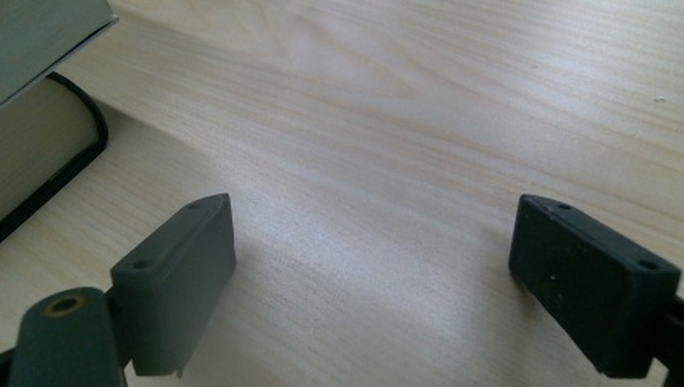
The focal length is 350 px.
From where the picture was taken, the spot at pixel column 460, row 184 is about 0.116 meters away.
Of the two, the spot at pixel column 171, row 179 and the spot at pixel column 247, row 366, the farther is the spot at pixel column 171, row 179.
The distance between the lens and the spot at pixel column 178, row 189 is 0.115 meters.
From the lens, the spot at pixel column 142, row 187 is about 0.115 meters away.
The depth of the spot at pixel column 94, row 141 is 0.119 meters.
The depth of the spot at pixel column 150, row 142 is 0.124 meters.
